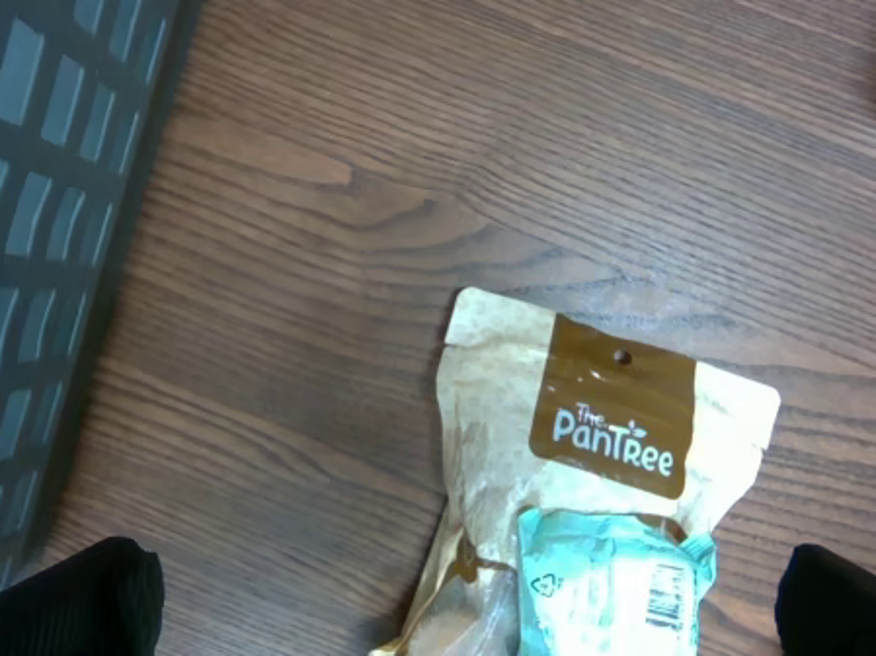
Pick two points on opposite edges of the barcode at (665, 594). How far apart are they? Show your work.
Real span ≈ 2.3 cm
Opposite edges: (663, 628), (668, 566)
Span in pixels = √((668 - 663)² + (628 - 566)²) = 62 px
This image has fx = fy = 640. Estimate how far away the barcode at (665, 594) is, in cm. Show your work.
Depth = focal length × real span / span in pixels = 640 × 2.3 / 62 = 23.7 cm
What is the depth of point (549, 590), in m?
0.234
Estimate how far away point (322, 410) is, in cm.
29.1
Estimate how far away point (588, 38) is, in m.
0.284
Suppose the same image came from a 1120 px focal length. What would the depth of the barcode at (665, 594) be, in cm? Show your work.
Depth = focal length × real span / span in pixels = 1120 × 2.3 / 62 = 41.5 cm
